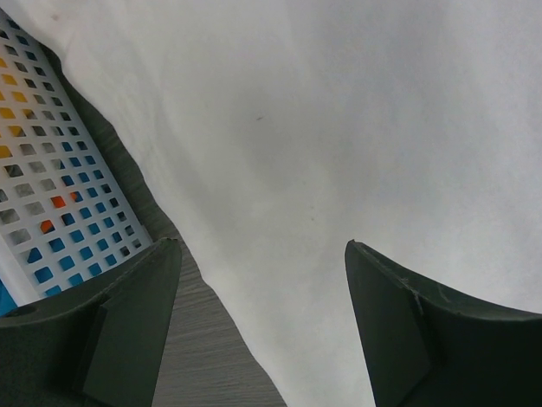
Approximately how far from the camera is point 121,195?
9.30 inches

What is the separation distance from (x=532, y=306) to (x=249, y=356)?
179 millimetres

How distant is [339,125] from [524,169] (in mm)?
83

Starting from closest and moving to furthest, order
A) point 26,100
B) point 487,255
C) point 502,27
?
1. point 502,27
2. point 487,255
3. point 26,100

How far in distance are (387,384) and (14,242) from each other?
16.1cm

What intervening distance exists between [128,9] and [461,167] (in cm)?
20.3

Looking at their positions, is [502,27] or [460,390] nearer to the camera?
[460,390]

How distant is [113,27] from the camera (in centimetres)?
20.8

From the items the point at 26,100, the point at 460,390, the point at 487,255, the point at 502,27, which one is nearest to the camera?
the point at 460,390

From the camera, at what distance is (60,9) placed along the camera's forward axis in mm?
216

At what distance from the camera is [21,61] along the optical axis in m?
0.202

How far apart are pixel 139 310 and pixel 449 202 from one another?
0.469 ft

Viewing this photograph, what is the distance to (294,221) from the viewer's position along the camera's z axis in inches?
7.84

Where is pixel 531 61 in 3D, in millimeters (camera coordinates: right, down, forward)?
(103, -56, 134)

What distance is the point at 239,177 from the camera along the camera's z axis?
0.674ft

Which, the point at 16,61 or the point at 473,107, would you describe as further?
the point at 16,61

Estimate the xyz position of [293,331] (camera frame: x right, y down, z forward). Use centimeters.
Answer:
(1.5, 8.5, 22.5)

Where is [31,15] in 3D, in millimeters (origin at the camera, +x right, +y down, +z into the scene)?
(-145, -114, 204)

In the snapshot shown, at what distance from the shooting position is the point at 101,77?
224 millimetres

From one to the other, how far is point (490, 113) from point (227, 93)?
0.129 meters

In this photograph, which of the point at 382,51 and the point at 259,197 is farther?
the point at 259,197

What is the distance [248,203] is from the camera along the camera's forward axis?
0.208 m

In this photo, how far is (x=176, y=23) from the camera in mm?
191
